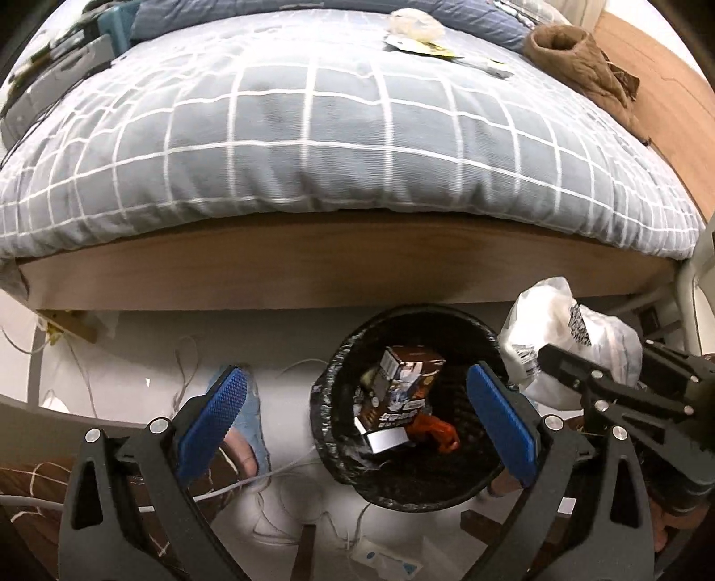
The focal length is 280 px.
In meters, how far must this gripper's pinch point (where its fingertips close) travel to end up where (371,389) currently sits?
0.334

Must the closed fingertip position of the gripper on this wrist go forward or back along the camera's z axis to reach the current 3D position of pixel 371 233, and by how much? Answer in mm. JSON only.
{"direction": "forward", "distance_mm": 91}

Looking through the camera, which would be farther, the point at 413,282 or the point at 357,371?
the point at 357,371

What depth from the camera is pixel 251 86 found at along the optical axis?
12.9 cm

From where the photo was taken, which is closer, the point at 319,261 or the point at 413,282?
the point at 319,261

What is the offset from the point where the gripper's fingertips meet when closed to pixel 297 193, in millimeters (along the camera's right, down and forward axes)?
(-35, -96, 27)

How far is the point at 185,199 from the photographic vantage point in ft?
0.493

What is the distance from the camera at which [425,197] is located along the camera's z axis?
16.4 cm

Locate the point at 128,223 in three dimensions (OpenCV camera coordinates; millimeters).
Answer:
(-172, -54, 152)

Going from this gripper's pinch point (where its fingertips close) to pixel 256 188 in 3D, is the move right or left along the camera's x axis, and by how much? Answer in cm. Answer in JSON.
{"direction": "left", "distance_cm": 6.0}

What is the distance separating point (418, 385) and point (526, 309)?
0.978 feet

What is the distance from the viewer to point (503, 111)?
15.1 cm

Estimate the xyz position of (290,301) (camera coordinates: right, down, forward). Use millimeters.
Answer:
(-79, 9, 332)

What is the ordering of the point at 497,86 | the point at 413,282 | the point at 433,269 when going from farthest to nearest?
the point at 413,282, the point at 433,269, the point at 497,86

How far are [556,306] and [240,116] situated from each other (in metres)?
0.228

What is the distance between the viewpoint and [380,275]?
28.9cm

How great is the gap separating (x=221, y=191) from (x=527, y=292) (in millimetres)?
208

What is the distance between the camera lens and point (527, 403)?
0.245 ft

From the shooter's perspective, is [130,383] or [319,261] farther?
[130,383]

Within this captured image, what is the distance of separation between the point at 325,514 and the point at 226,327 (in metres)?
0.474

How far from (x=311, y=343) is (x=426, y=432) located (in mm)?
307

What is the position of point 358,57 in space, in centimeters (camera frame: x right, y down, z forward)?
(0.3, -19.8, 16.7)

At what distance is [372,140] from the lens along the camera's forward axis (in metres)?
0.142

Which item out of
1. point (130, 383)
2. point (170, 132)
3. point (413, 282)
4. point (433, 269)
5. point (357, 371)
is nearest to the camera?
point (170, 132)

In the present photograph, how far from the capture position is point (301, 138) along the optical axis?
13.8 centimetres

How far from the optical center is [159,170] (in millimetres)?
135

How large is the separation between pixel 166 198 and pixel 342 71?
149mm
